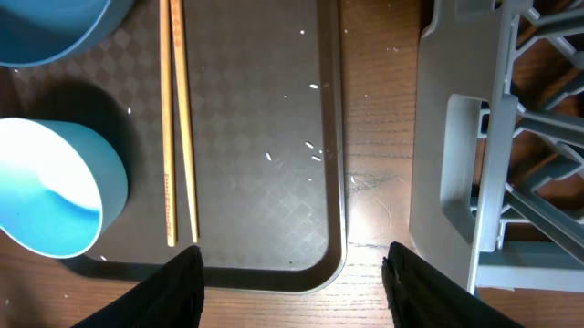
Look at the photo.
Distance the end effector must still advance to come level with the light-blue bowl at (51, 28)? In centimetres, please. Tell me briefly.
18.2 centimeters ahead.
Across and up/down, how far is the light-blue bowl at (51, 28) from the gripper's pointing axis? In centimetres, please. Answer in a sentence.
Shift 18.9 centimeters left and 7.1 centimeters up.
